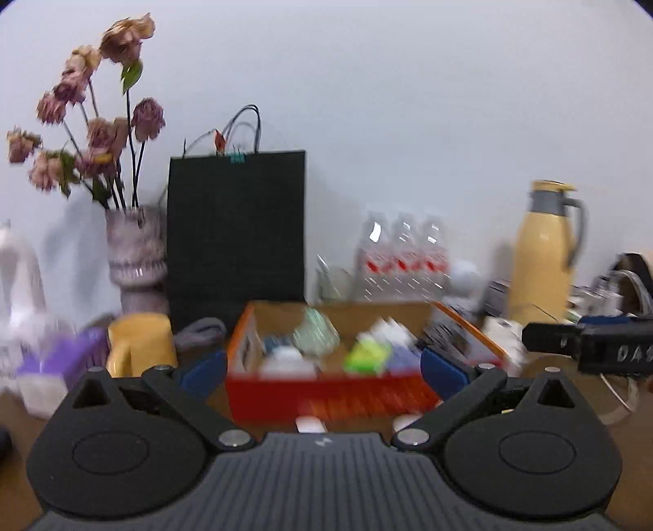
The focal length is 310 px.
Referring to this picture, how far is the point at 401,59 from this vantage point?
54.2cm

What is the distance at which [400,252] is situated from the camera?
0.590 m

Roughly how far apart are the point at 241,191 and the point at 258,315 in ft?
0.690

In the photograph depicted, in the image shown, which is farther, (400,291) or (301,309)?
(400,291)

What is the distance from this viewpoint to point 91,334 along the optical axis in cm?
32.8

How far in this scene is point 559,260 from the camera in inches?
17.14

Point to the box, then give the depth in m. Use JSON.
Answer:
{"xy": [326, 392], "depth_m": 0.298}

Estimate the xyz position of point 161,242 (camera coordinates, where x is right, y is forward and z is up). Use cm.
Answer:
(-31.3, 52.3, 5.9)

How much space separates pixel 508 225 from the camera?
64.7 cm

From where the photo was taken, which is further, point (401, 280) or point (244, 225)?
point (401, 280)

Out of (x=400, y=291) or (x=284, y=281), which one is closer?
(x=284, y=281)

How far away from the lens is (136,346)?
1.068ft

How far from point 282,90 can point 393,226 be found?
0.369 meters

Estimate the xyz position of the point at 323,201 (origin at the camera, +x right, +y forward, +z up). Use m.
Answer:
(-0.005, 0.606, 0.145)

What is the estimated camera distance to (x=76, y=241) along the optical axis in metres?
0.575

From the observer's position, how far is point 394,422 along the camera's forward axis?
12.17 inches

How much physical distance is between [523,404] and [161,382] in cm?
10.5

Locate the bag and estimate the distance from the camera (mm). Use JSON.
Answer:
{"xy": [236, 233], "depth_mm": 499}

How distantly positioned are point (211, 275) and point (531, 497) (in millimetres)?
531
